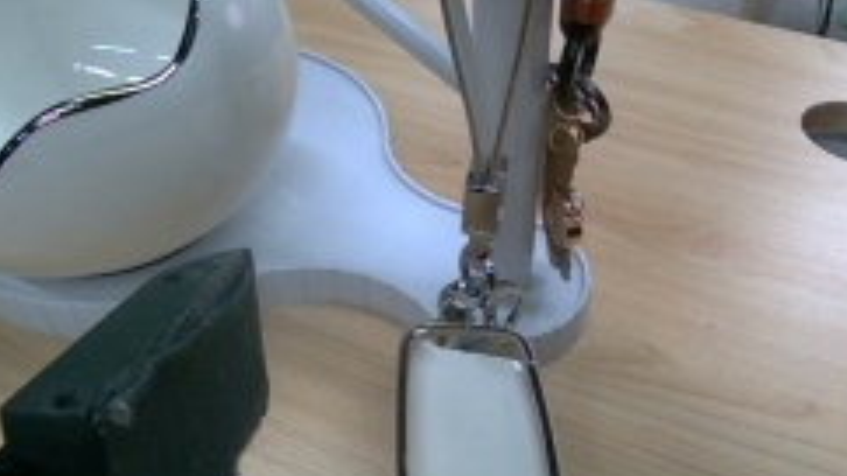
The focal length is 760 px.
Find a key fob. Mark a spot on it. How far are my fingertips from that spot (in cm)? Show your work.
Where the fingertips would meet: at (566, 292), depth ≈ 11.2 cm
Key fob: at (481, 467), depth ≈ 18.8 cm
Forward = object depth − fingertip depth = 18.8 − 11.2 = 7.6 cm
Right of the fingertips ≈ -1.5 cm
Down from the fingertips ≈ 4.8 cm
Distance = √(forward² + right² + down²) = √(7.6² + (-1.5)² + 4.8²) = 9.1 cm
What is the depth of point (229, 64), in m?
0.20
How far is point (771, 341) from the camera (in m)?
0.25
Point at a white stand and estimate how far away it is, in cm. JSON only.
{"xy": [344, 239], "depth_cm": 25.8}
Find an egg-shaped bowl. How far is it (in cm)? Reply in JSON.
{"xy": [47, 57], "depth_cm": 26.7}
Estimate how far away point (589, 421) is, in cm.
22.4
